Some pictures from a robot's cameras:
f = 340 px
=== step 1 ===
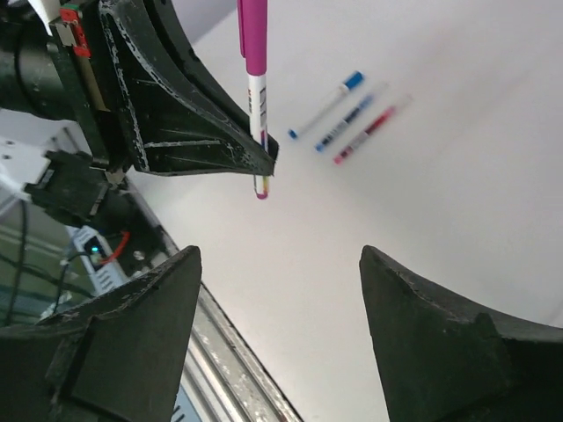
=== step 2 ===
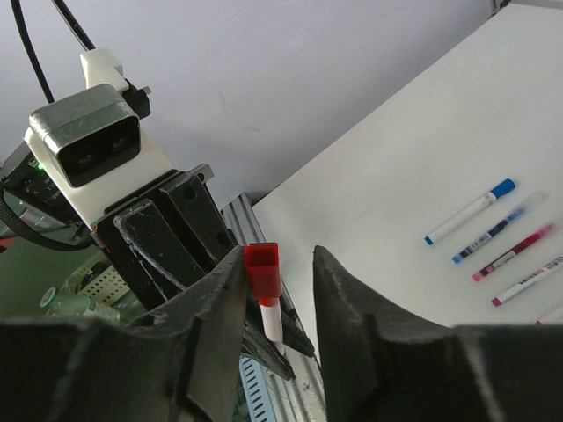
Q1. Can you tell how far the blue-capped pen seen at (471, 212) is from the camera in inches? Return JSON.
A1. {"estimate_in": 19.3}

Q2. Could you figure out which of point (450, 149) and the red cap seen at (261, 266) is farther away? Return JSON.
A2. {"estimate": "point (450, 149)"}

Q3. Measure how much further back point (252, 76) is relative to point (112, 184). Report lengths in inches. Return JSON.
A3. {"estimate_in": 20.0}

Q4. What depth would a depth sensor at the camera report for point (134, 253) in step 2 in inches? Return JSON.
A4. {"estimate_in": 7.4}

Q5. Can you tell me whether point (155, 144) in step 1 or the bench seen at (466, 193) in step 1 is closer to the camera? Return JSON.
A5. {"estimate": "point (155, 144) in step 1"}

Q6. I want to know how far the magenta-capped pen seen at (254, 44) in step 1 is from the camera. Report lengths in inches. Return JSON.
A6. {"estimate_in": 6.6}

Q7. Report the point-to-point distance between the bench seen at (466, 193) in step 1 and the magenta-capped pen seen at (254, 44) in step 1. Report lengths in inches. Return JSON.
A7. {"estimate_in": 13.3}

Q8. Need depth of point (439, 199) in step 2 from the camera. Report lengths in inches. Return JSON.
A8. {"estimate_in": 21.3}

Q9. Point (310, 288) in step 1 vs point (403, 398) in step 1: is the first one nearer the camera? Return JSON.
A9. {"estimate": false}

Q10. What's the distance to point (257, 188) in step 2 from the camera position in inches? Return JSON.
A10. {"estimate_in": 34.1}

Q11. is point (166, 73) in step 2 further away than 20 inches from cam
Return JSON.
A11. {"estimate": true}

